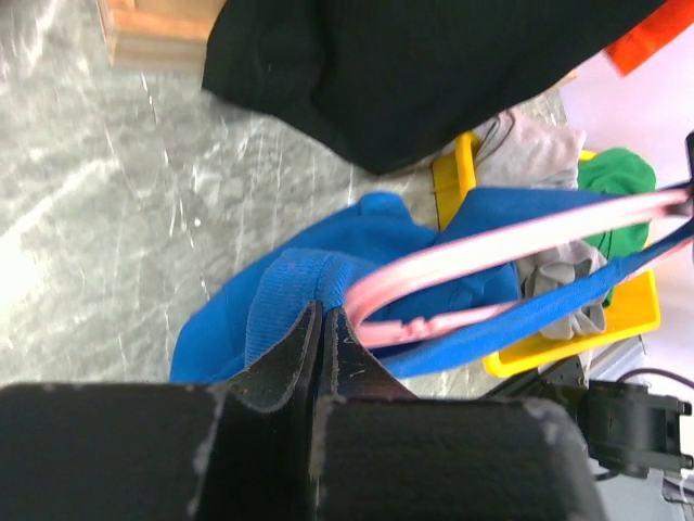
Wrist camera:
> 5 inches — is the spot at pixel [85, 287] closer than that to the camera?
no
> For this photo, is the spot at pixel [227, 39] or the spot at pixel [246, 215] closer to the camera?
the spot at pixel [227, 39]
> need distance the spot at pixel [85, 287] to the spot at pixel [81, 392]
11.7 inches
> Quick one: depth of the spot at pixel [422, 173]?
18.4 inches
